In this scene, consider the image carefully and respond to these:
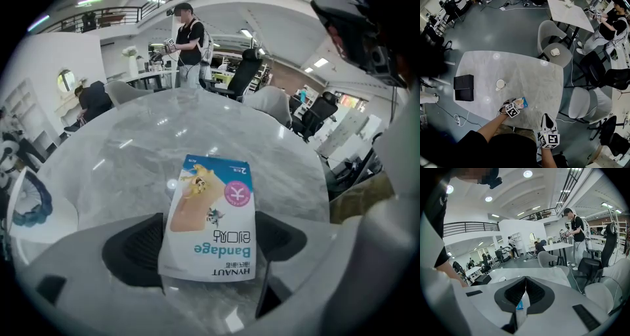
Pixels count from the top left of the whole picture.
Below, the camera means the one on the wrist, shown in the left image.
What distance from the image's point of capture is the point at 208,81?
1.083 m

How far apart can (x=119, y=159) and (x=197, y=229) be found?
0.174 meters

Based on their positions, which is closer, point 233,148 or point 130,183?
point 130,183

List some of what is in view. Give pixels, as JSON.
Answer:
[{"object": "bandage box", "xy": [211, 220]}]

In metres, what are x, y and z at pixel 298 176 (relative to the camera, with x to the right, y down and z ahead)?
(0.186, 0.023, 0.167)

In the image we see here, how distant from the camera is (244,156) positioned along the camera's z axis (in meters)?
0.174

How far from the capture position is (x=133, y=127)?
18.6cm

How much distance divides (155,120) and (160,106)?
8.1cm

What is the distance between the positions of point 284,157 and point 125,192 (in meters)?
0.303

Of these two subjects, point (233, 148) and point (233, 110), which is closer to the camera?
point (233, 148)

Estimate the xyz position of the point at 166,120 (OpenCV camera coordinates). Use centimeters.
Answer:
(-10.5, -10.7, 21.2)

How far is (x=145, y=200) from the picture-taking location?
4.26 inches

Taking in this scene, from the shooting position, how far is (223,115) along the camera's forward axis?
25.5 cm

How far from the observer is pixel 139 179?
122 mm

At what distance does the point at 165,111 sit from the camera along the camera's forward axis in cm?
23.7

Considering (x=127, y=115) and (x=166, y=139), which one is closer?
(x=166, y=139)

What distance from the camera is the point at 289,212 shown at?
121mm

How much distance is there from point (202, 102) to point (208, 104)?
2.4 cm
